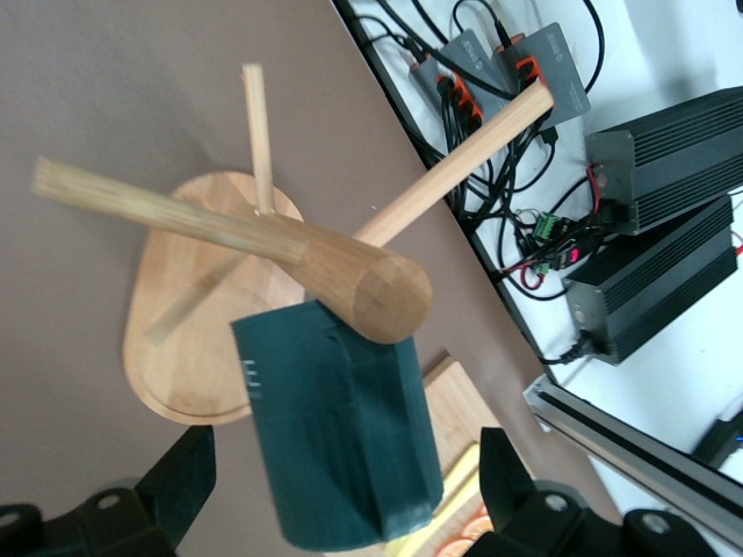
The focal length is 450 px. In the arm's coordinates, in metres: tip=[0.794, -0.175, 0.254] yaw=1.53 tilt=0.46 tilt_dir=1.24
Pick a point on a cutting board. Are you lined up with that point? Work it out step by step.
Cutting board: at (194, 287)
Where the gripper would land: (346, 453)
Error right in the picture ~ -0.034 m
Error up in the picture ~ 0.018 m
Picture right, in the arm's axes = (cos(yaw), sin(yaw)) = (cos(1.53), sin(1.53)) = (0.041, 0.999)
Picture up, in the arm's axes = (-sin(yaw), cos(yaw)) = (-0.999, 0.041)
Move = error right * picture right + error up * picture up = -0.034 * (0.041, 0.999) + 0.018 * (-0.999, 0.041) = (-0.019, -0.033) m
Goal = tip + move = (0.794, -0.175) + (-0.019, -0.033) = (0.775, -0.208) m
Length of the move = sqrt((-0.019)**2 + (-0.033)**2) = 0.038 m
Lined up (within 0.02 m)? 0.038 >= 0.02, so no
